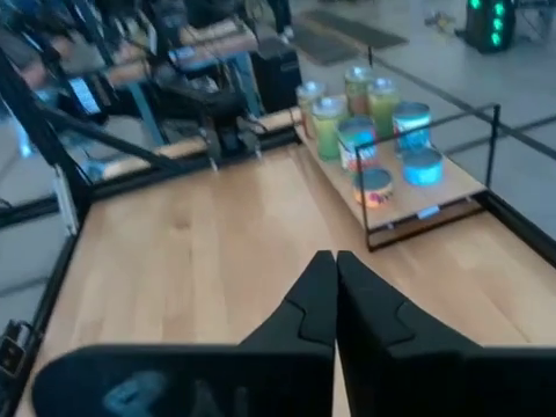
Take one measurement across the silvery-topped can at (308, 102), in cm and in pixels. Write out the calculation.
Real size ≈ 9.1 cm
Edges: (303, 125), (313, 81)
Size in the image = √((313 - 303)² + (125 - 81)²) = 45 px
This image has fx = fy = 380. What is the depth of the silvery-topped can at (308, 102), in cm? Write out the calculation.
Depth = focal length · real size / size in the image = 380 · 9.1 / 45 = 76.8 cm
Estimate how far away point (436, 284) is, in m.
0.499
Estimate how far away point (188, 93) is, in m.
0.887
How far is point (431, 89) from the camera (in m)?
2.947
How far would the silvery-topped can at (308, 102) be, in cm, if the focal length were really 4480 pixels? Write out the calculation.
Depth = focal length · real size / size in the image = 4480 · 9.1 / 45 = 906.0 cm
